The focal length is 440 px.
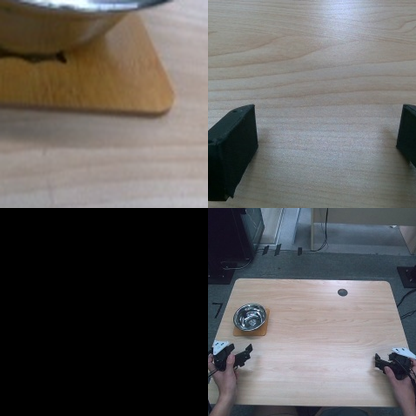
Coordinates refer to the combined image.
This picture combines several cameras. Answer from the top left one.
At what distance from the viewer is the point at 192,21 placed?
254mm

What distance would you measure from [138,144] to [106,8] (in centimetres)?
5.9

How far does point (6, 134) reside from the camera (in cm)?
15.7

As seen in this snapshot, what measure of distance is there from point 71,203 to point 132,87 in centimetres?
6.5

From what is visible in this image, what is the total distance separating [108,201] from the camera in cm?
15.3

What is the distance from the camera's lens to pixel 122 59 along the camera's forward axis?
0.204 metres

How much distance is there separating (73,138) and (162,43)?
0.086m

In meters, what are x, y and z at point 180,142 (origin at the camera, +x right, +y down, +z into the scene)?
(0.030, 0.016, 0.185)

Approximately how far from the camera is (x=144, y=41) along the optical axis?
219 millimetres

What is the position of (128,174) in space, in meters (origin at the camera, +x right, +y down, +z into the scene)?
(0.008, 0.026, 0.164)

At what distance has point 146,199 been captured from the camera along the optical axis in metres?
0.159

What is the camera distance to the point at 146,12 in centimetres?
24.4

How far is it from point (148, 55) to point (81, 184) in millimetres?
82

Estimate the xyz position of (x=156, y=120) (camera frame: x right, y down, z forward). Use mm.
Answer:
(21, 7, 189)

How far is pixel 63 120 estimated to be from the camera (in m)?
0.171

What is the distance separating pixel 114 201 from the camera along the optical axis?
0.154 metres
